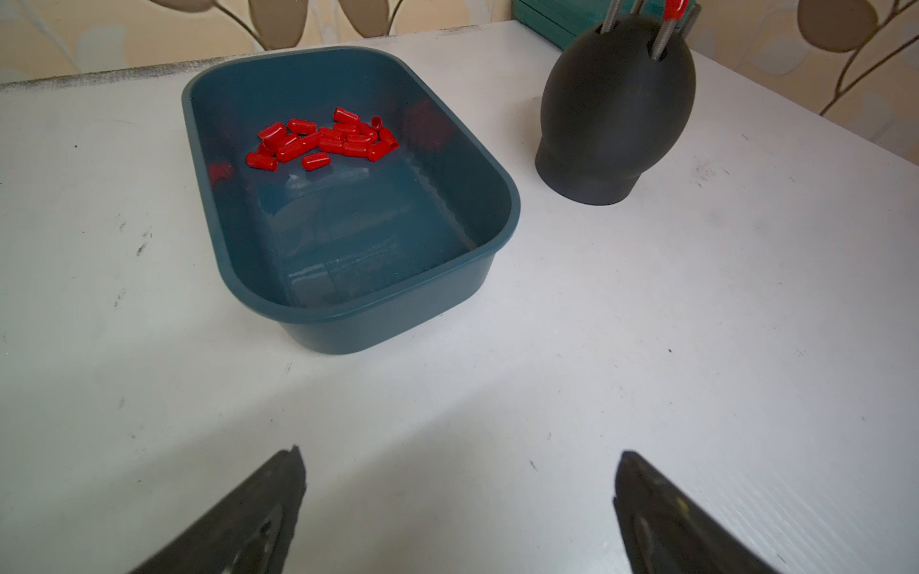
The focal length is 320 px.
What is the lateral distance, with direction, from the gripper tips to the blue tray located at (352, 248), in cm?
left 8.1 centimetres
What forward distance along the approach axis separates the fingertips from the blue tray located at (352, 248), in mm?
166 millimetres
